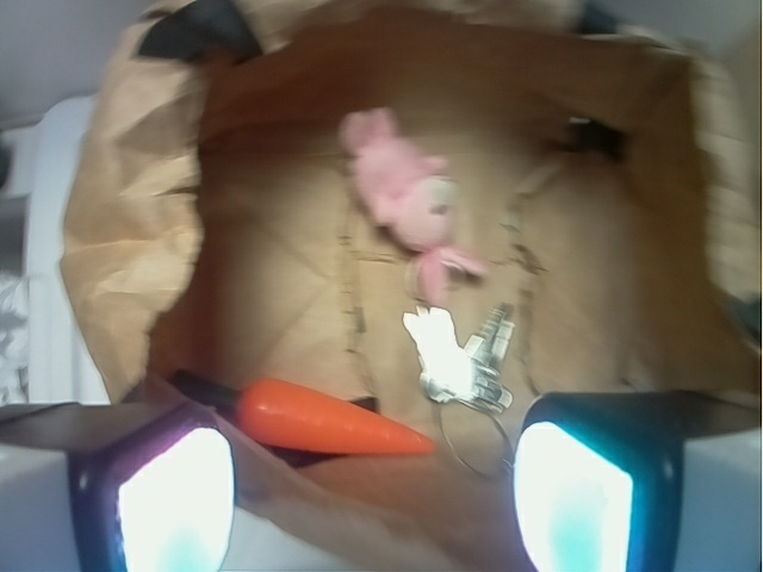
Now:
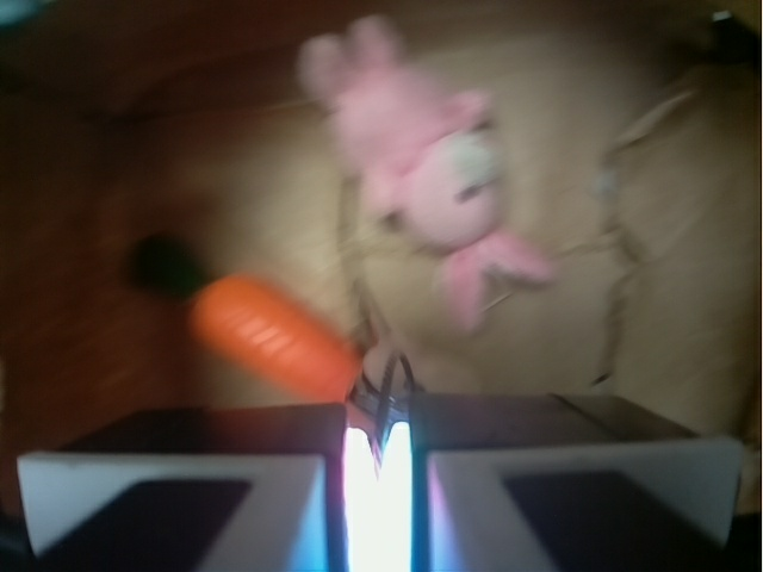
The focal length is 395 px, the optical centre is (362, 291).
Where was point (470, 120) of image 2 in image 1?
[436, 172]
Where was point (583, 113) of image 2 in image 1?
[497, 180]
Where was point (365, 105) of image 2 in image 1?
[376, 155]
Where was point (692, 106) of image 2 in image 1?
[560, 178]
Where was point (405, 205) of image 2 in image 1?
[397, 216]
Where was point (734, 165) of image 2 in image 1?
[589, 212]
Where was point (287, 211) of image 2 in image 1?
[308, 224]
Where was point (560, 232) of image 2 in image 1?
[487, 250]
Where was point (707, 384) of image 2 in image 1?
[591, 353]
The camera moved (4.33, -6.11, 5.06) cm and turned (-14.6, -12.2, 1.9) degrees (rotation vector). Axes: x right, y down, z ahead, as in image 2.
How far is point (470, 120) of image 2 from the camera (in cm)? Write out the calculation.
Same point in image 1: (436, 172)
Lens distortion: small
With the camera's turn undone = (436, 172) rotated by (14.6, 12.2, -1.9) degrees = (538, 31)
Shift in y = 31 - 120 = -89 px
Pixels from centre = 31 - 291 = -260 px
Depth = (focal length * move down - pixels from centre * move ahead) / shift = (395 * (-6.11) - (-260) * 5.06) / (-89) = (-2413.45 - (-1315.6)) / (-89) = -1097.85 / (-89) = 12.3 cm
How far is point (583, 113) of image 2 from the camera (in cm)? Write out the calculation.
Same point in image 1: (497, 180)
Lens distortion: too large to triangulate
Depth by eye ~ 14.2 cm
